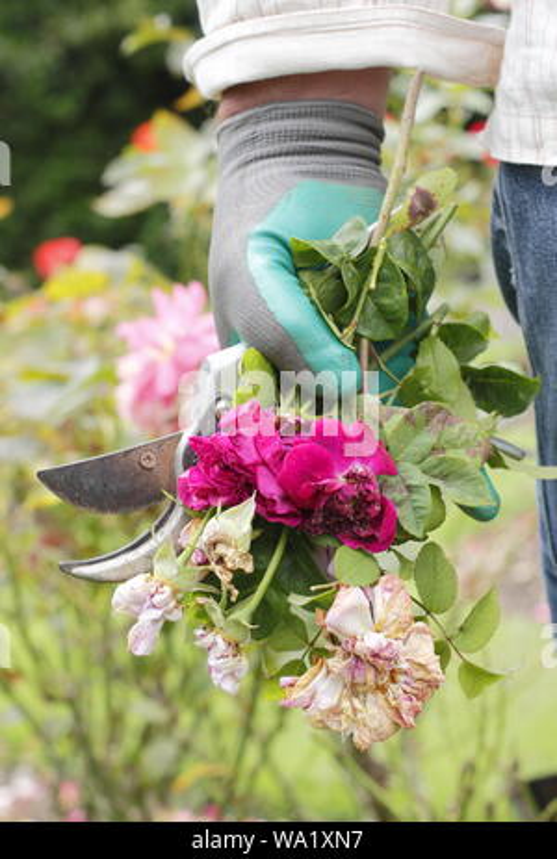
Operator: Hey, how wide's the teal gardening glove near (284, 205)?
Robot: 3.3 in
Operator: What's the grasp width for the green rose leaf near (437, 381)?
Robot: 1.3 in
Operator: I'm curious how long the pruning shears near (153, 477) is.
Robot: 9.3 in
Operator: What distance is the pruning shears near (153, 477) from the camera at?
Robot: 38.2 in
